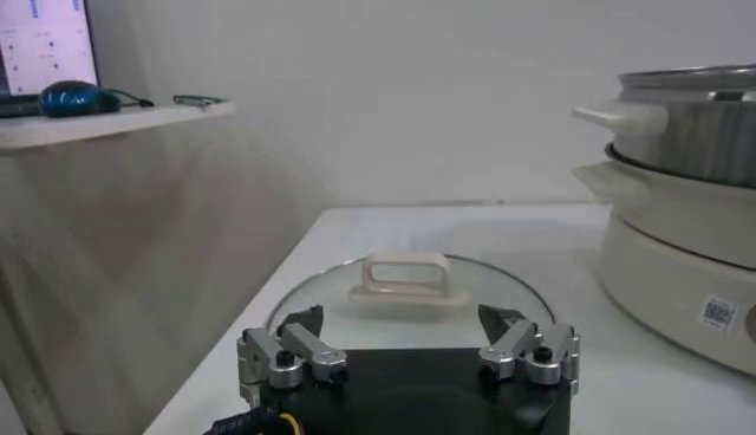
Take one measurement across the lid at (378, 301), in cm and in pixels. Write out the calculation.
Physical size ≈ 28.2 cm
Edges: (282, 301), (542, 301)
Apparent size = 542 − 282 = 260 px
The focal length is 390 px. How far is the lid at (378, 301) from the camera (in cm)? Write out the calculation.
Distance = focal length × physical size ÷ apparent size = 390 × 28.2 ÷ 260 = 42.3 cm
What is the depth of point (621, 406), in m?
0.279
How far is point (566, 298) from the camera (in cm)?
41.1
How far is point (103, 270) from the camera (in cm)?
87.0
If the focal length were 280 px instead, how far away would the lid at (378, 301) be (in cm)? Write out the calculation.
Distance = focal length × physical size ÷ apparent size = 280 × 28.2 ÷ 260 = 30.4 cm
